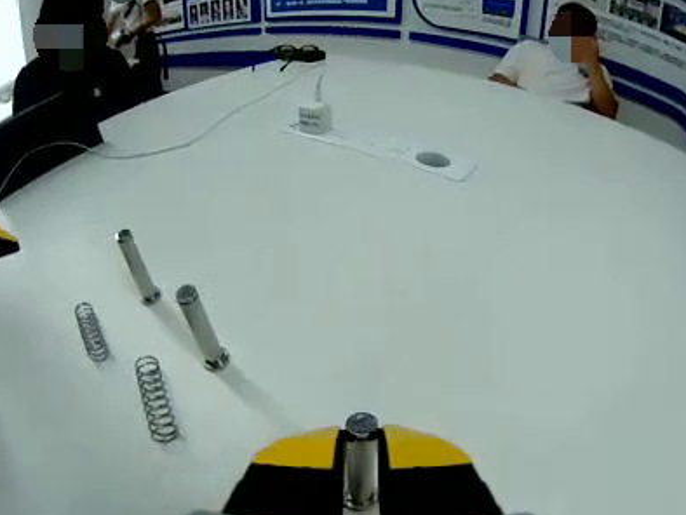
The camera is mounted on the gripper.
Is the spot at column 477, row 72 nearer the camera than the spot at column 605, row 16 is?
no
What's the length of the vector from the spot at column 605, row 16 to the spot at column 430, row 334, in cm?
197.5 centimeters
The spot at column 389, row 25 is how far from the camera, in cm?
192.3 centimeters
What depth would a depth sensor at the camera report for the spot at column 469, row 347, in cm?
21.0 centimeters
How far off is the spot at column 363, row 66 from whoever took this picture, in cm?
86.2 centimeters
The spot at column 354, row 275 is less than 10 centimeters from camera, true?
no
Depth to the spot at column 430, row 334, please. In cm, please.
21.9 centimeters
dist the spot at column 354, row 275 to the spot at column 363, row 66, in cm?
78.8 centimeters
